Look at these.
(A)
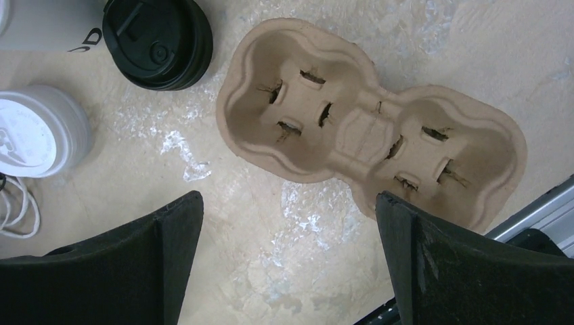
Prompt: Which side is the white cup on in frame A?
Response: left

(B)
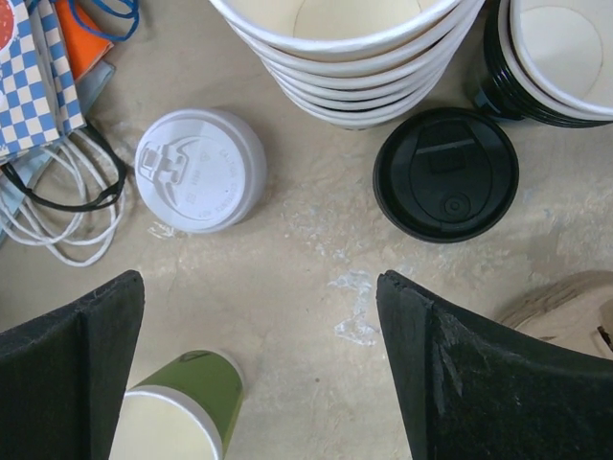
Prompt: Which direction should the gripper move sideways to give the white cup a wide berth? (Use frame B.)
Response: left

